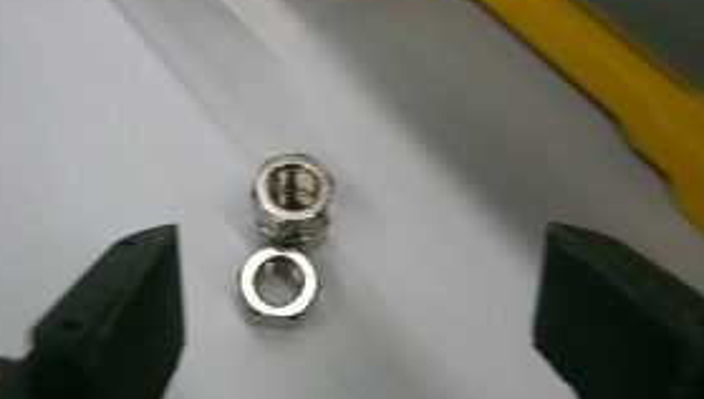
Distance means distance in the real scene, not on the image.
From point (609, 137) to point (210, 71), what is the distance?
0.467 ft

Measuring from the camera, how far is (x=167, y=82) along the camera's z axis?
18.6cm

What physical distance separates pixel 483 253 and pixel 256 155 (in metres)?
0.08

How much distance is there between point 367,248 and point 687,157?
0.10m

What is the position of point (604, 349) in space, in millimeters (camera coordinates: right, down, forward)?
(37, 22, 82)

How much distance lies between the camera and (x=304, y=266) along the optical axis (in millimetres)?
152

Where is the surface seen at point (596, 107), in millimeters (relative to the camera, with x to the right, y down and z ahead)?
(88, -33, 207)

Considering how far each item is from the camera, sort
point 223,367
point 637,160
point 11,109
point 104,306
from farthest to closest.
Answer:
point 637,160, point 11,109, point 223,367, point 104,306

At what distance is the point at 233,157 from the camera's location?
17.6 centimetres

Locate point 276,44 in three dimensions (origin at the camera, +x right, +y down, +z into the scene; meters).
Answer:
(-0.028, -0.056, 0.200)

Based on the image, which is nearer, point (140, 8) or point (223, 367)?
point (223, 367)

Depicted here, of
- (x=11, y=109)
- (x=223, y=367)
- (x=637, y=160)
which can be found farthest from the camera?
(x=637, y=160)

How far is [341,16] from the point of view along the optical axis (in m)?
0.21

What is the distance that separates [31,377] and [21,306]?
0.332 feet

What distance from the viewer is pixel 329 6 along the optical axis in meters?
0.21

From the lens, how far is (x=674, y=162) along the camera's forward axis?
0.18 meters

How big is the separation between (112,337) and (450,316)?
11.5cm

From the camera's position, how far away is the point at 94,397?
61 millimetres

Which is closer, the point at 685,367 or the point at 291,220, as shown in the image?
the point at 685,367

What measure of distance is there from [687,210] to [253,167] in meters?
0.14

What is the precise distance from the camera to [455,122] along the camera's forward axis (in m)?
0.20

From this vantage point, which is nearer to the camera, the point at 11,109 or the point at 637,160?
the point at 11,109

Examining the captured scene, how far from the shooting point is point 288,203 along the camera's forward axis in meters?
0.15
